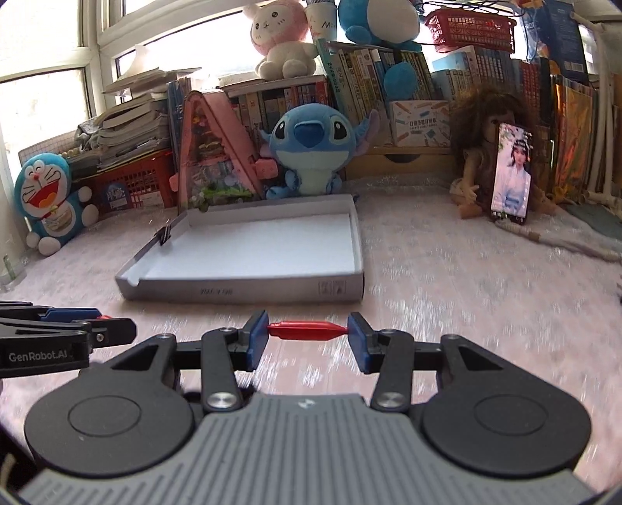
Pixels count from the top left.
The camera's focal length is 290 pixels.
(1) Which of the spot at <115, 148> and the spot at <150, 270> is at the greater distance from the camera?
Solution: spot at <115, 148>
(2) Need depth of the spot at <140, 229> from the camera. (in millimeters)
Solution: 524
(3) How far away from the viewer does the spot at <401, 357> sit? (in millimeters)
Solution: 76
(4) Which is the more distant of the spot at <407, 295> and the spot at <407, 96>?
Solution: spot at <407, 96>
(5) Compute the norm of the vector from the spot at <407, 96> to the spot at <329, 385>. (in millimeters)
Solution: 537
(6) What's the distance to the spot at <329, 385> from the camera position? (in millimeters)
Solution: 204
(7) Q: distance between the spot at <150, 270> and the spot at <140, 229>? (in millimeters)
Solution: 207
